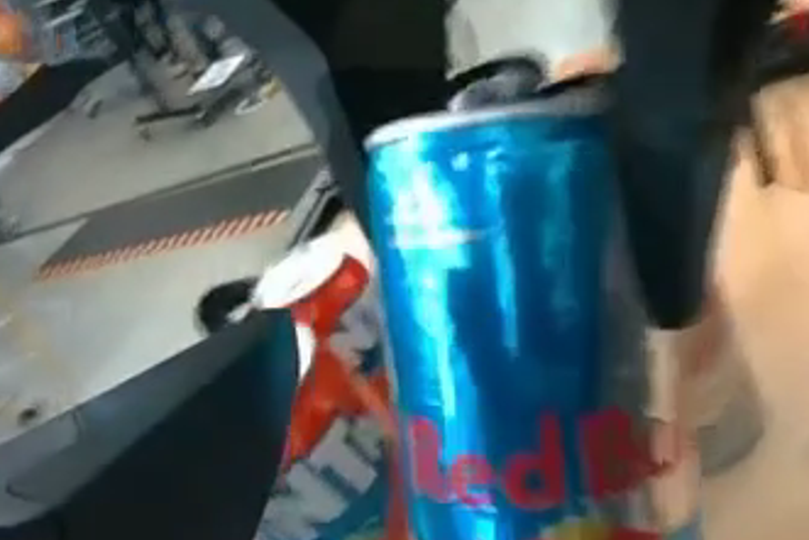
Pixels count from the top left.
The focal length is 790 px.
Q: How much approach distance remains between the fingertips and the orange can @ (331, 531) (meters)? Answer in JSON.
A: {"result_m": 0.117}
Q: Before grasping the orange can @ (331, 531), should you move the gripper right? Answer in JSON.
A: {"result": false}
